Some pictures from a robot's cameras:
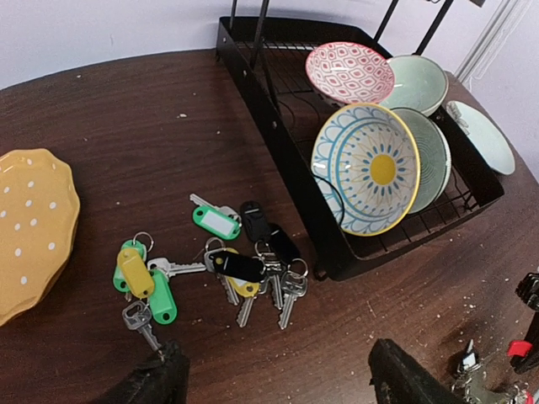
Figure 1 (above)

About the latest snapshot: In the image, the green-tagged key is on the left.
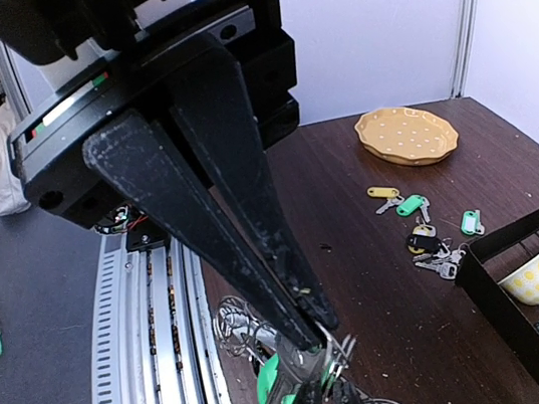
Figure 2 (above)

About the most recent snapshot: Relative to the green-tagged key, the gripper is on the left.
